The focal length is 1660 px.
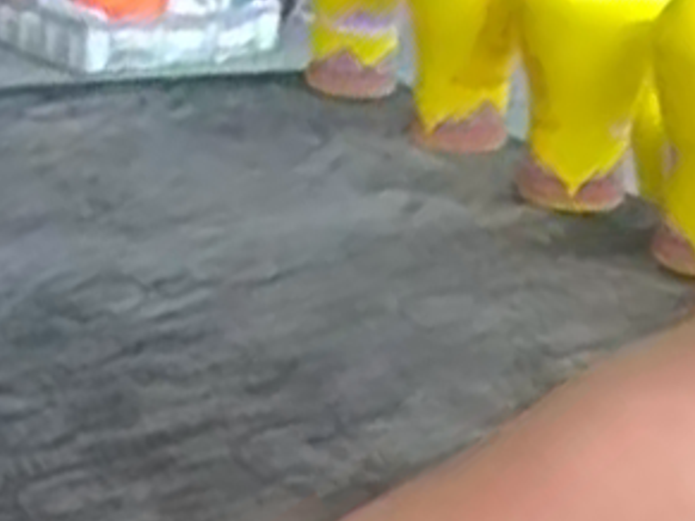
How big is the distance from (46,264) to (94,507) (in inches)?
8.18

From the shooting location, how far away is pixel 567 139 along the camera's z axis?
1.038 m

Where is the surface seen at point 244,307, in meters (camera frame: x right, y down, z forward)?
(-0.051, 0.023, 0.850)

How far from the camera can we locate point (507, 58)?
3.555ft

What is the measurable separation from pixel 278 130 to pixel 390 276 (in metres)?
0.182

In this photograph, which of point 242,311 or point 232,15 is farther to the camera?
point 232,15

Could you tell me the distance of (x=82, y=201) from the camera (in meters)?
0.933

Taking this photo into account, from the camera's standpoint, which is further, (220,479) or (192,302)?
(192,302)

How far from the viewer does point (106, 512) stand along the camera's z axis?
2.194ft

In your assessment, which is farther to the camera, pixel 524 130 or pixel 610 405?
pixel 524 130

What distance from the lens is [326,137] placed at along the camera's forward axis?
106.8cm

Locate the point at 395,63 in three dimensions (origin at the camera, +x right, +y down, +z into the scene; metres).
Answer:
(0.033, -0.138, 1.167)

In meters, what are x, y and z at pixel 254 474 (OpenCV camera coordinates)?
(-0.039, 0.091, 0.714)

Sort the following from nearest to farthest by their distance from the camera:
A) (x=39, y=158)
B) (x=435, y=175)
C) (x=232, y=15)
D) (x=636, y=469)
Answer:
1. (x=636, y=469)
2. (x=39, y=158)
3. (x=435, y=175)
4. (x=232, y=15)

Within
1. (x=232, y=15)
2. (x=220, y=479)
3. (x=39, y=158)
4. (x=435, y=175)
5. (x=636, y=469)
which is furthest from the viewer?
(x=232, y=15)

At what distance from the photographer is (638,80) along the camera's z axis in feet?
3.307

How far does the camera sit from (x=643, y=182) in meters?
1.032

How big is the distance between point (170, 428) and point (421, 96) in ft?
1.550

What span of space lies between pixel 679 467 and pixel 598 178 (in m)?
0.701

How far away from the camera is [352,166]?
41.74 inches

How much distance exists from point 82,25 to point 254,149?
158.2cm

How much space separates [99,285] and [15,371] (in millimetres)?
98

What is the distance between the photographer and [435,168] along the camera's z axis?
107.5 cm
